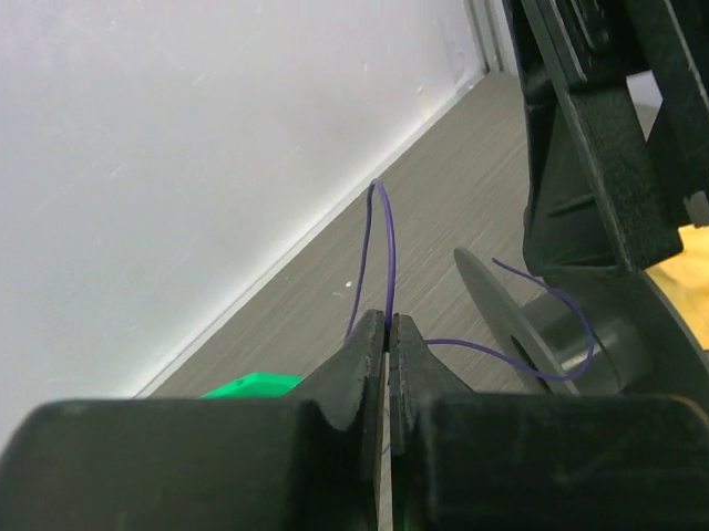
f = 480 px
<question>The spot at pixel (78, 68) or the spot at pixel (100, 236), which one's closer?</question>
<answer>the spot at pixel (78, 68)</answer>
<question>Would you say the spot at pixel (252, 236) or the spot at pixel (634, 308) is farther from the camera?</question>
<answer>the spot at pixel (252, 236)</answer>
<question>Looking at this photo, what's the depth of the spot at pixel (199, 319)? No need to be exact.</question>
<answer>0.66 meters</answer>
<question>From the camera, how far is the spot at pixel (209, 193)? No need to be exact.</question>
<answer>0.59 meters</answer>
